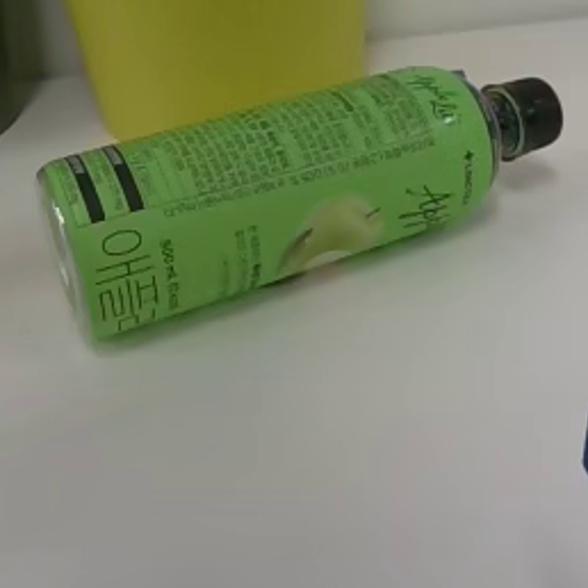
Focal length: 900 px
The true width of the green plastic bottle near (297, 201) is 2.4in.
